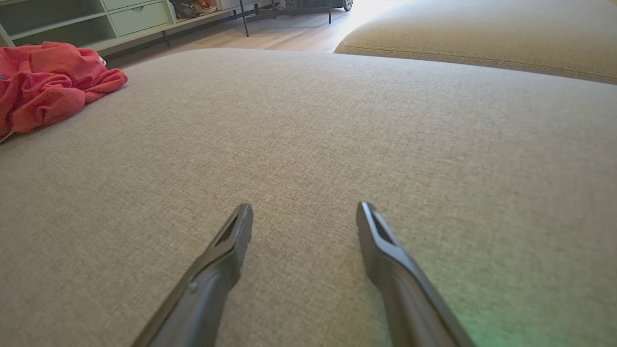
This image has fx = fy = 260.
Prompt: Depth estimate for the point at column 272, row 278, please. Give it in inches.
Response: Roughly 3.7 in.

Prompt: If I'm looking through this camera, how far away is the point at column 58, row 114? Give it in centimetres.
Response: That's 22.6 cm.

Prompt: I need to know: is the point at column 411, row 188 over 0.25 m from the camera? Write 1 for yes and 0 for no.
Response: 0

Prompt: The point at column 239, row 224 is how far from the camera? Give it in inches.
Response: That's 3.6 in.

